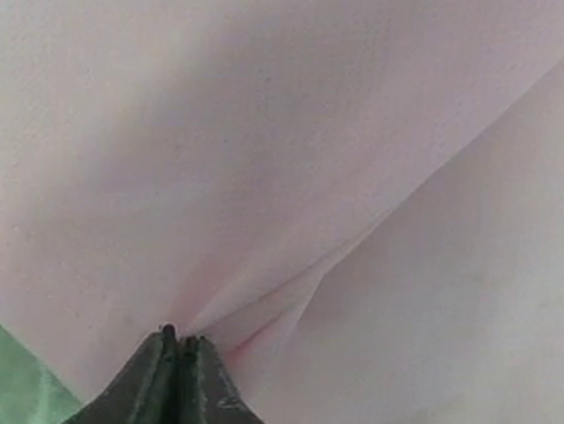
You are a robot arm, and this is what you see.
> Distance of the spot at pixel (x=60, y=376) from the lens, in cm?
16.9
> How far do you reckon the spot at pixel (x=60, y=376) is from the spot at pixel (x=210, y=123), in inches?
2.5
